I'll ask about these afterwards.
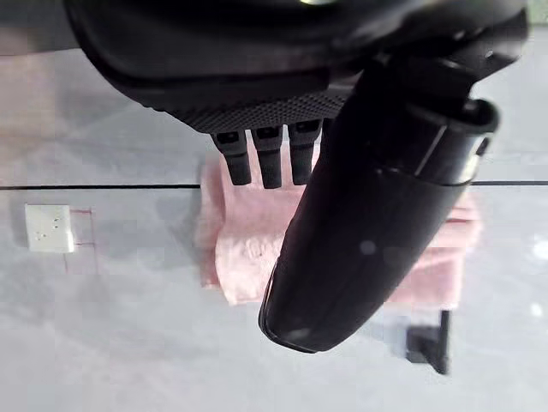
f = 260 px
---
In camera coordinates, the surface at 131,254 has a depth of 43.4 centimeters.
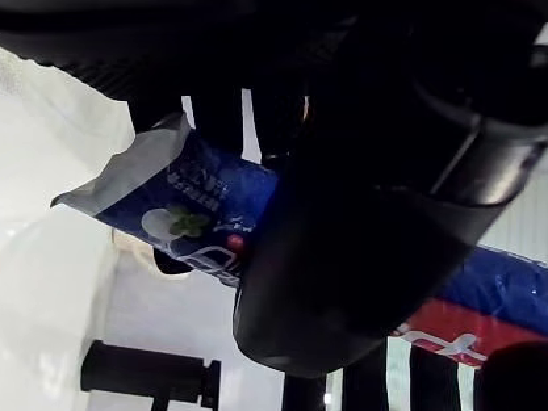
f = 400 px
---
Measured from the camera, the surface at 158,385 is 45.8 centimeters away.
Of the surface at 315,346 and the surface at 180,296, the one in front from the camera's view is the surface at 315,346.
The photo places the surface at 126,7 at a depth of 5.3 centimeters.
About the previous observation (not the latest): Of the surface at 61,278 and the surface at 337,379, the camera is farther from the surface at 61,278.
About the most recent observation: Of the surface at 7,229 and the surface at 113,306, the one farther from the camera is the surface at 113,306.
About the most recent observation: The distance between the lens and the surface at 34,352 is 40.9 centimeters.
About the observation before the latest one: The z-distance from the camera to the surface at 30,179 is 46.7 centimeters.
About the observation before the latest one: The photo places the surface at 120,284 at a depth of 44.1 centimeters.
